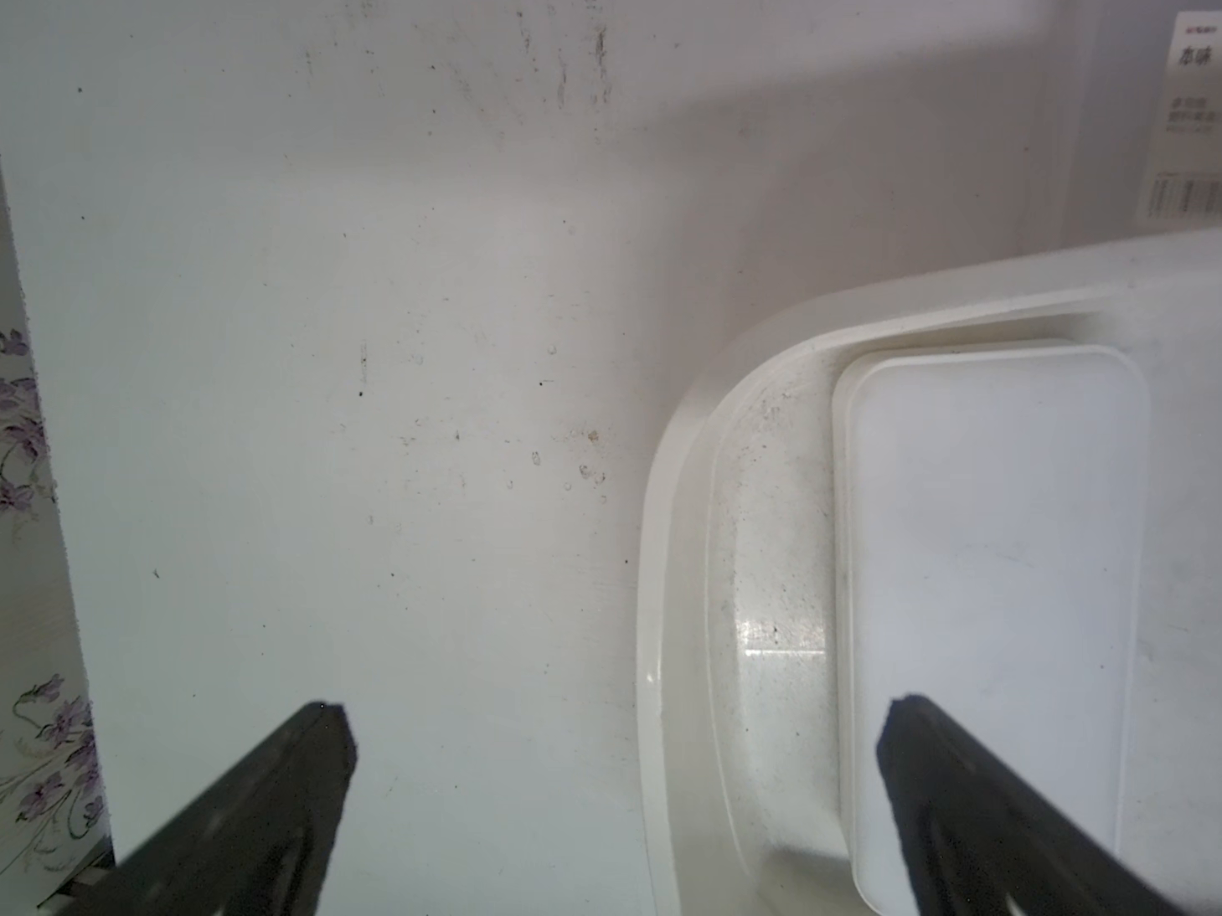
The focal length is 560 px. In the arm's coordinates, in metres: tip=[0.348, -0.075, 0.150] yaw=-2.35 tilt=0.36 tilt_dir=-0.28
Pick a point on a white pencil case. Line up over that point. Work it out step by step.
White pencil case: pixel (991, 590)
Going straight down, the gripper lands at: (683, 480)
Gap right in the image ~ 0.107 m
Gap up in the image ~ -0.025 m
Image right, in the arm's axes = (cos(yaw), sin(yaw)) = (cos(-2.35), sin(-2.35)) = (-0.703, -0.711)
Image up, in the arm's axes = (-sin(yaw), cos(yaw)) = (0.711, -0.703)
Move = gap right * image right + gap up * image up = 0.107 * (-0.703, -0.711) + (-0.025) * (0.711, -0.703) = (-0.093, -0.059) m
Goal = tip + move = (0.348, -0.075) + (-0.093, -0.059) = (0.255, -0.134) m
Length of the move = sqrt((-0.093)**2 + (-0.059)**2) = 0.110 m
Lined up to begin with (within 0.02 m)? 0.110 >= 0.02, so no
